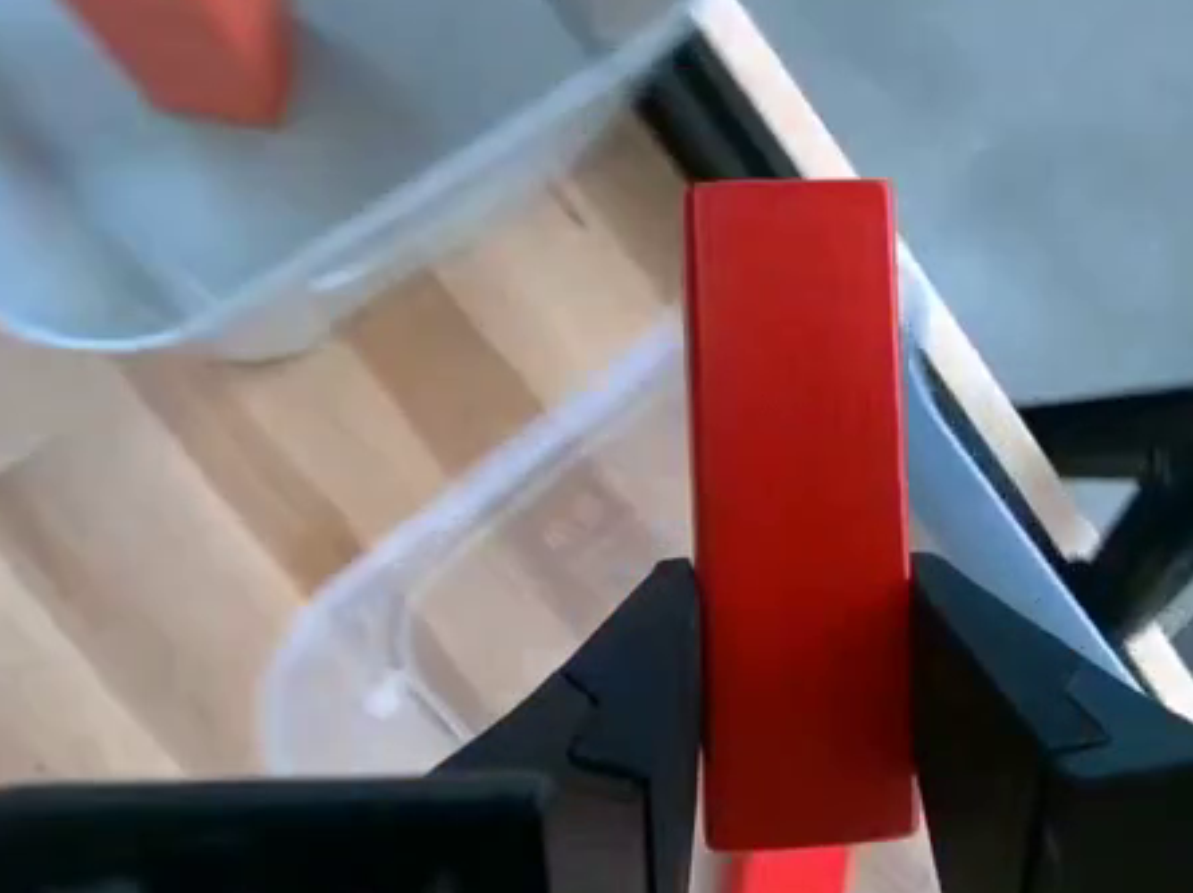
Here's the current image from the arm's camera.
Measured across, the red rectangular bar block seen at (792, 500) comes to 2.3 cm.
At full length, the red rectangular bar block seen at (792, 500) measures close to 7.3 cm.
